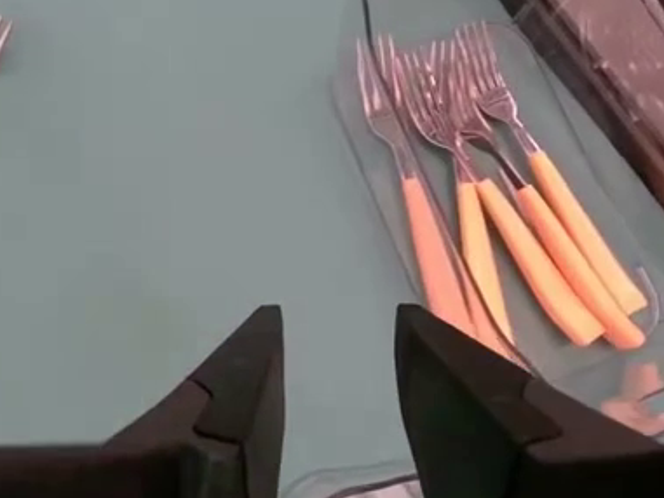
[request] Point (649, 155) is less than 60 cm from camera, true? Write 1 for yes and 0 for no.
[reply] 1
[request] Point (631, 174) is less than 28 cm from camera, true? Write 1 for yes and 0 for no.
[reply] 0
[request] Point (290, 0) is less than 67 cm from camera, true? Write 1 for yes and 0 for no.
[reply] 1
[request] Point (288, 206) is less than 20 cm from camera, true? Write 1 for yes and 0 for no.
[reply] 0
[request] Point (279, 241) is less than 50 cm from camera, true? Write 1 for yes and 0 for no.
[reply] 1
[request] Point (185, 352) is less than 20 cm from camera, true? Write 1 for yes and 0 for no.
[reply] 0
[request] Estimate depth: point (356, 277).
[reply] approximately 32.9 cm
